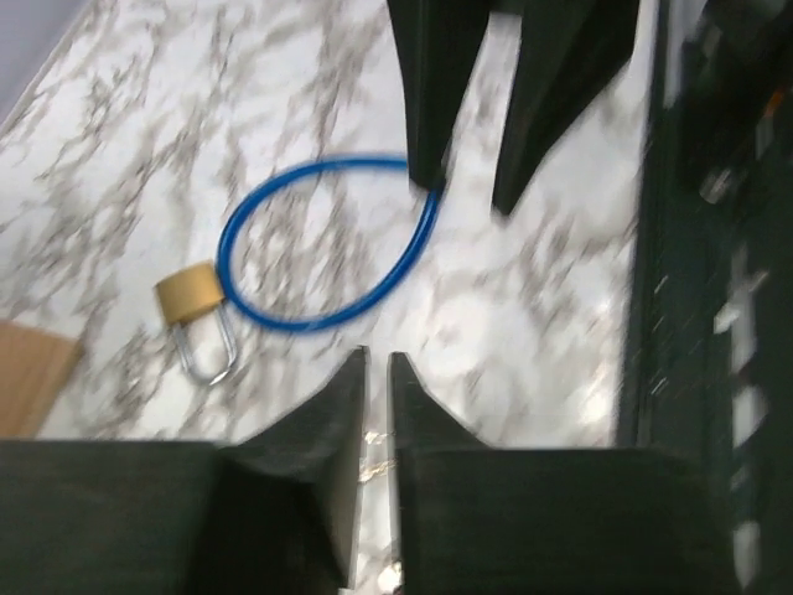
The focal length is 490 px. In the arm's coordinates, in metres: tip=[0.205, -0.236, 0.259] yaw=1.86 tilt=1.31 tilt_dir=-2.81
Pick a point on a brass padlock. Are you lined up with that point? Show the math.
Brass padlock: at (188, 294)
Where the gripper would land if it went straight down: (437, 461)
Error right in the image ≈ -0.218 m
Error up in the image ≈ 0.145 m
Image right, in the arm's axes = (cos(yaw), sin(yaw)) = (cos(1.86), sin(1.86)) = (-0.285, 0.958)
Image up, in the arm's axes = (-sin(yaw), cos(yaw)) = (-0.958, -0.285)
Move = error right · image right + error up · image up = -0.218 · (-0.285, 0.958) + 0.145 · (-0.958, -0.285) = (-0.077, -0.250) m
Goal = tip + move = (0.205, -0.236) + (-0.077, -0.250) = (0.128, -0.486) m
Length of the move = √((-0.077)² + (-0.250)²) = 0.262 m
Lined up (within 0.02 m)? 0.262 ≥ 0.02, so no
